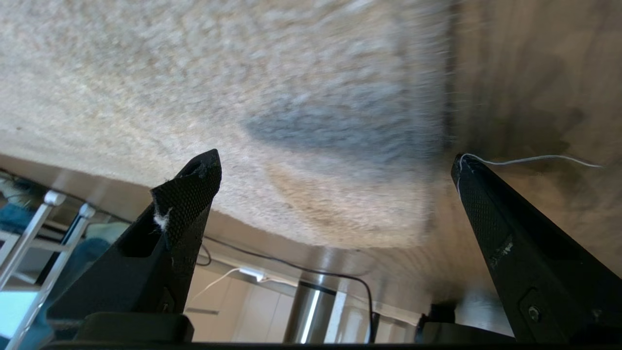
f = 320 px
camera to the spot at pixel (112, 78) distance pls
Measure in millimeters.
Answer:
135 mm
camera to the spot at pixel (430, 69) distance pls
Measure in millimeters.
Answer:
85 mm
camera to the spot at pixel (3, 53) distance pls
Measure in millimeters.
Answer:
143 mm
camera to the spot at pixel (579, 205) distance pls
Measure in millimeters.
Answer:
128 mm
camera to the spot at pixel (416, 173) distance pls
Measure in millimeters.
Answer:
140 mm
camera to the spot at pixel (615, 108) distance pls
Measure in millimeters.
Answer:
79 mm
